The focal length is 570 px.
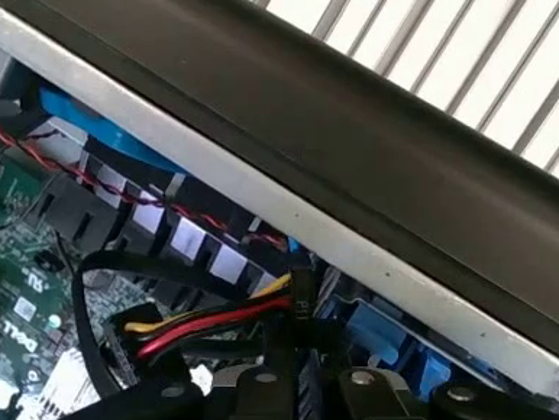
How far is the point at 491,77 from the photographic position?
1.007ft

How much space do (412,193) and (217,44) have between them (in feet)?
0.214

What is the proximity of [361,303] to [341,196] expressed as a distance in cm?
3.8

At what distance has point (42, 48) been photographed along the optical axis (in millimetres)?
164

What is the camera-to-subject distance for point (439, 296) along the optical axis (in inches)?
5.92

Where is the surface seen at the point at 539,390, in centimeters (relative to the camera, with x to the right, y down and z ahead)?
(6.6, 4.6, 14.9)

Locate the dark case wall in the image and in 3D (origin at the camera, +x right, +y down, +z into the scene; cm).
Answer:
[303, 115], at (0.6, -2.5, 15.0)

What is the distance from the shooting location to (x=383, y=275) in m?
0.153

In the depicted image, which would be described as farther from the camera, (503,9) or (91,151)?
(503,9)

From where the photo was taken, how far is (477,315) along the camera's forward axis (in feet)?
0.489

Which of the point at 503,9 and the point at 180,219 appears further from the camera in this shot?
the point at 503,9

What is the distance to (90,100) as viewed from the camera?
0.163 m

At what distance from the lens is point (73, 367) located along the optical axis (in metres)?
0.344

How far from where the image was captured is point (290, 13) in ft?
1.061

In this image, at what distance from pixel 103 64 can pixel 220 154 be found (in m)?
0.044

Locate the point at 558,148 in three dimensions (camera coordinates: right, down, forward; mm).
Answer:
(148, -33, 306)

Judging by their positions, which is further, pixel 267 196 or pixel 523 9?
pixel 523 9

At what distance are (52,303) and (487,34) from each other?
0.981 feet
